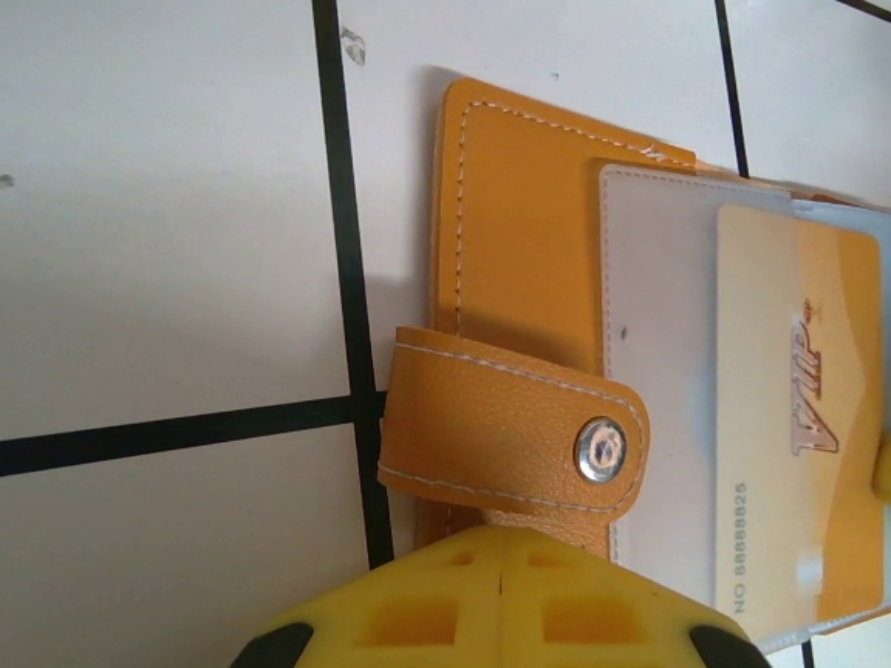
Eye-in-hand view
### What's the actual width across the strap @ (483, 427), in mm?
20 millimeters

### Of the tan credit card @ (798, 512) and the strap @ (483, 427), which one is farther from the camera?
I think the tan credit card.

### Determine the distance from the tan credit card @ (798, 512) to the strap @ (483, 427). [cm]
roughly 8.6 centimeters

